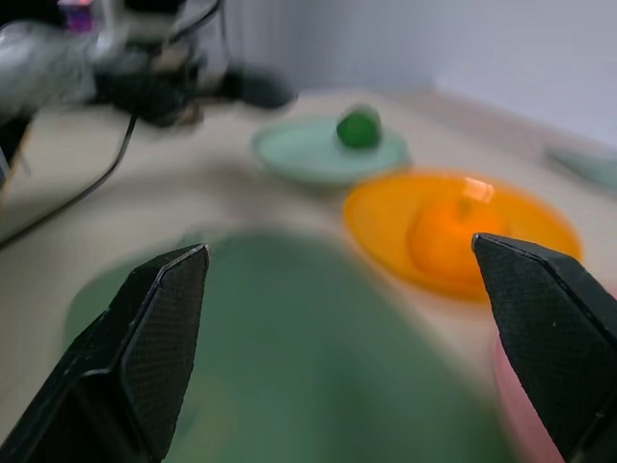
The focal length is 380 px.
Along the viewing direction, how far away is pixel (95, 74) (inches)? Leave out the unit.
9.8
Am I right that pixel (469, 366) is closer to the camera than pixel (265, 82), or not?
Yes
What is the depth value of pixel (463, 359) (inches)? Leave out the unit.
9.2
